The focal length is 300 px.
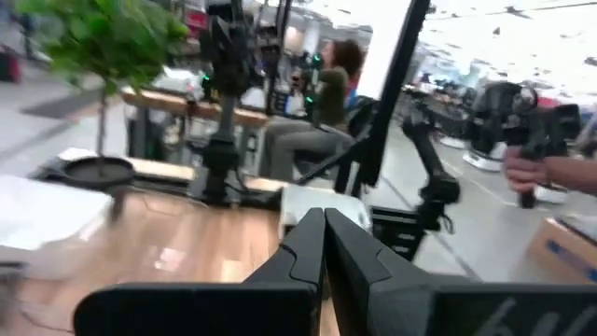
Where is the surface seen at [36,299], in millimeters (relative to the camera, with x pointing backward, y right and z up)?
(-416, -367, -179)

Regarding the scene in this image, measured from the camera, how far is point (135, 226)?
2.003 ft

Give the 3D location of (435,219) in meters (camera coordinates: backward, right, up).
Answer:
(-0.881, 0.394, -0.144)

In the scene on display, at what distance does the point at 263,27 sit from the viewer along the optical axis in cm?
52.5

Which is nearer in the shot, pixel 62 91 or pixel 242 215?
pixel 242 215

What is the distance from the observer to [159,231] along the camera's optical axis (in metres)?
0.615

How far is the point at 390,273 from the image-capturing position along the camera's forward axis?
60mm

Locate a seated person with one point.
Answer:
(326, 89)

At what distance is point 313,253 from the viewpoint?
0.069 m

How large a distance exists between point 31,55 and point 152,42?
234.60 inches

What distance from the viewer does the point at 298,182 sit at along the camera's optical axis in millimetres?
791

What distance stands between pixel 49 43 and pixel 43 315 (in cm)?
36.7

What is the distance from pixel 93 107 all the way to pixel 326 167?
13.511 ft

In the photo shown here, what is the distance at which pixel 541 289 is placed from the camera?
35 millimetres

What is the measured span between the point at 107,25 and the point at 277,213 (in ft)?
1.735

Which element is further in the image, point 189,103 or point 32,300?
point 189,103

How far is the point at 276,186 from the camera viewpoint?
33.85 inches

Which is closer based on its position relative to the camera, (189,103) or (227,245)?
(227,245)
